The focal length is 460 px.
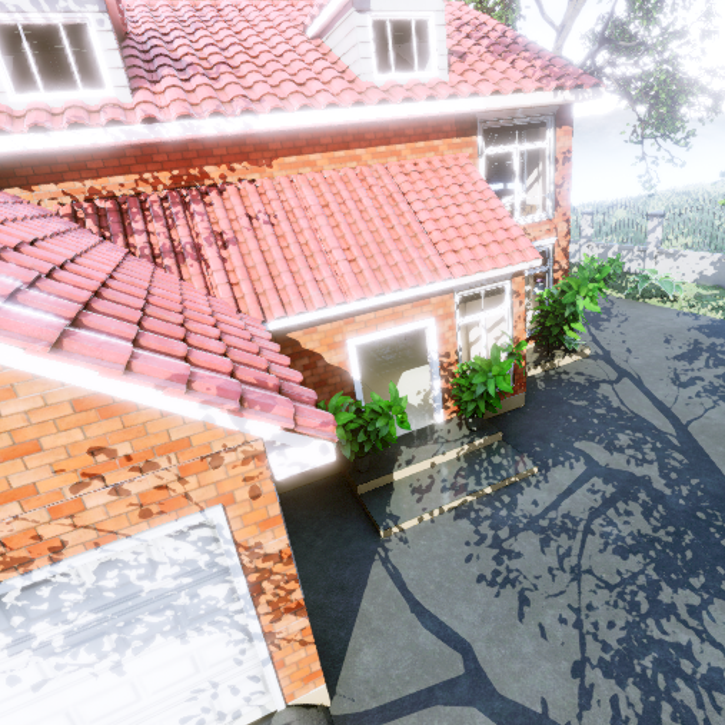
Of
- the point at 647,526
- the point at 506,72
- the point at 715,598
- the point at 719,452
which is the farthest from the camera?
the point at 506,72

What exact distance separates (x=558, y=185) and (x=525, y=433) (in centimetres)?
640

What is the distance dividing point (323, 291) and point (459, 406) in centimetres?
350

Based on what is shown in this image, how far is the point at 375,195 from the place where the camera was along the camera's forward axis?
8.90 metres

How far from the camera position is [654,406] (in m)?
9.28

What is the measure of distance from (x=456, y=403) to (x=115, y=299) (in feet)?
20.0

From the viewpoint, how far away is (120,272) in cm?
573

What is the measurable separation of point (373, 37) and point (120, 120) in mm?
4958

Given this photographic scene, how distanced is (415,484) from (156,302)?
5.10m

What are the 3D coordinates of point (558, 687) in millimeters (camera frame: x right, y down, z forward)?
(2071, 3408, 4754)

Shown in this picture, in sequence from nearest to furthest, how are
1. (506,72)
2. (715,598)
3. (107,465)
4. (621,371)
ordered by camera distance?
(107,465)
(715,598)
(506,72)
(621,371)

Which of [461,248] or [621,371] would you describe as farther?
[621,371]

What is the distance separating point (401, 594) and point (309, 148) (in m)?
7.85

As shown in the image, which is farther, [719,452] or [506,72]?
[506,72]

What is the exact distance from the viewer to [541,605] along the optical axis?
5.63 meters

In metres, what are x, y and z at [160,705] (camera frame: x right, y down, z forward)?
(-1.82, 3.13, 4.31)

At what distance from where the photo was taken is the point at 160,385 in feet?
9.91

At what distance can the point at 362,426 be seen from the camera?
7618 millimetres

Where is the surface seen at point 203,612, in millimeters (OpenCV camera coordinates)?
(-1398, 2223, 4169)

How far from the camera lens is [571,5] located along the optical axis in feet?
54.3

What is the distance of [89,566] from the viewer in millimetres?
3659

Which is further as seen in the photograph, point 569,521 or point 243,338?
point 569,521

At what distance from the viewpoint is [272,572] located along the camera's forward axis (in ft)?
13.7
